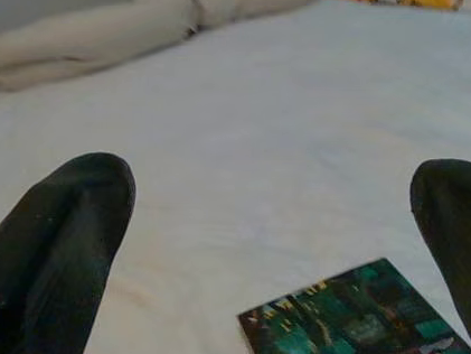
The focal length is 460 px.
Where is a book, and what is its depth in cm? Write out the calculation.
Location: (358, 335)
Opposite edges: (243, 329), (451, 329)
Size in pixels = 451 - 243 = 208 px
True size ≈ 15.7 cm
Distance = focal length · true size / size in pixels = 460 · 15.7 / 208 = 34.7 cm
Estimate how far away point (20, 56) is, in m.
0.91
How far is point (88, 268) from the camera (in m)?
0.08
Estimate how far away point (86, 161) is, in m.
0.10
